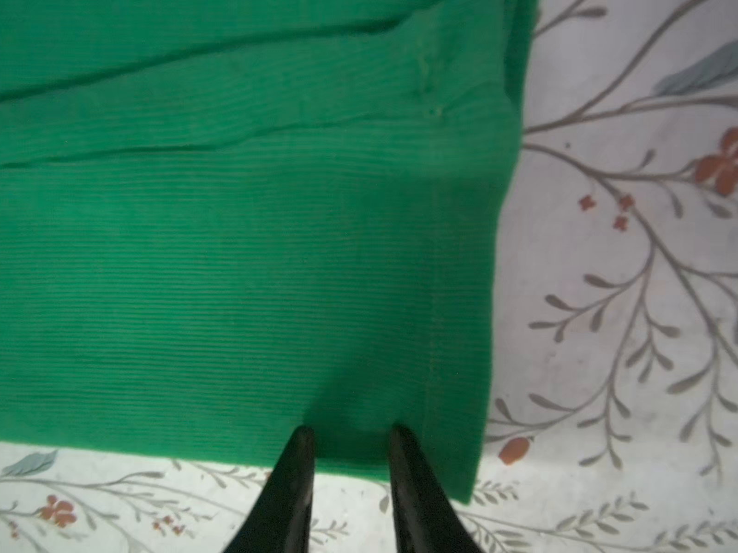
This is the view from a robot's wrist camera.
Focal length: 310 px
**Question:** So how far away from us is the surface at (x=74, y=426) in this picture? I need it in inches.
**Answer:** 4.1

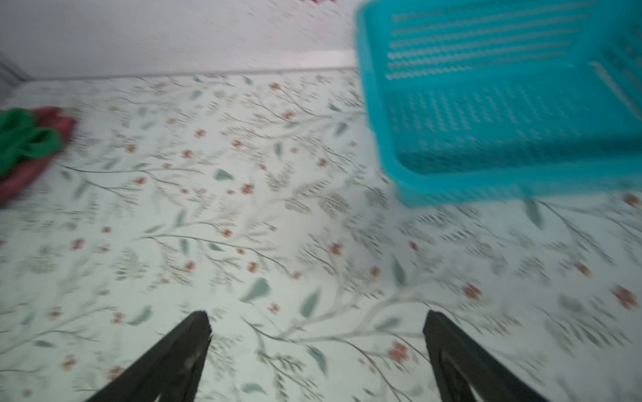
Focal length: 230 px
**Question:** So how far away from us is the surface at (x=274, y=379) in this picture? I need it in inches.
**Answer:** 8.4

